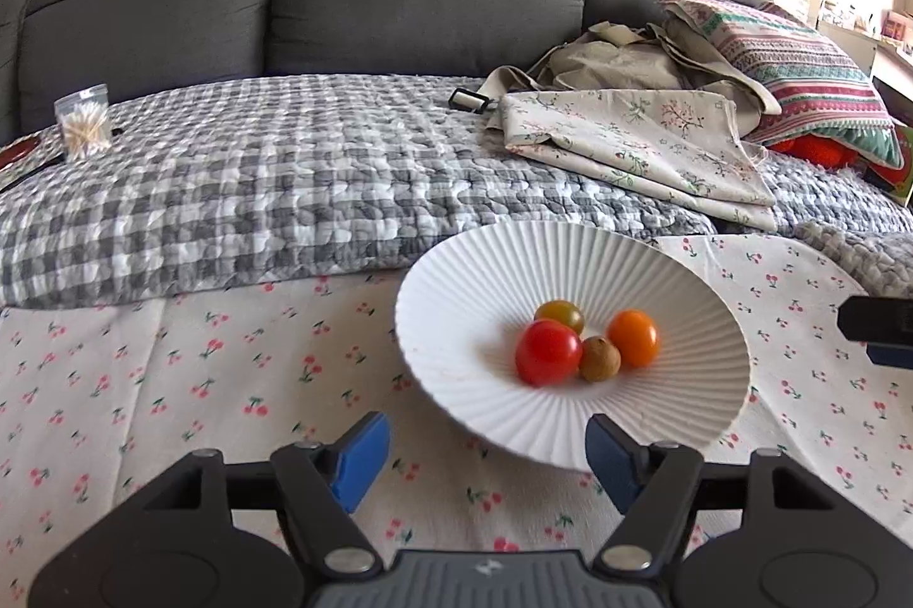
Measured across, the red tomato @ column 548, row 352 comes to 1.5 inches.
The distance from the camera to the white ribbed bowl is 12.0 inches.
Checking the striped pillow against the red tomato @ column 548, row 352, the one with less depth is the red tomato.
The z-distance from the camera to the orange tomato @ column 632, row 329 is 10.9 inches.
